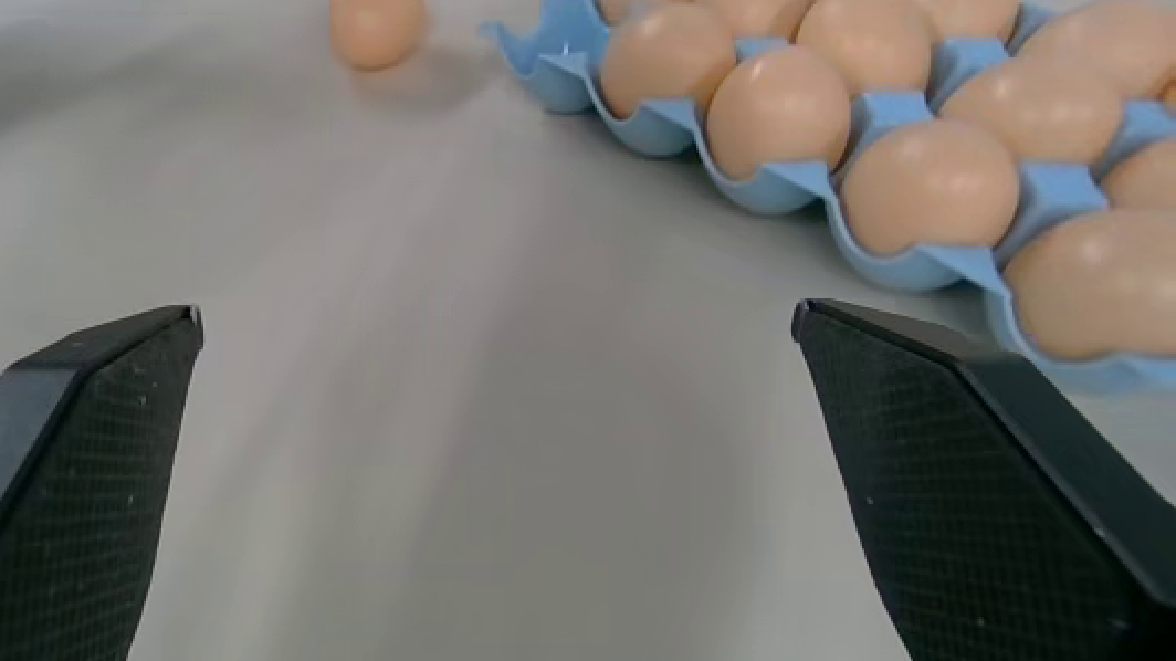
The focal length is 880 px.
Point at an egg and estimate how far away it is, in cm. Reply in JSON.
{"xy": [1093, 284], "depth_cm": 20.3}
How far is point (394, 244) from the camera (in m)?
0.279
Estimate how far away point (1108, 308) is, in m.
0.200
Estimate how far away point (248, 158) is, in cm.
32.3
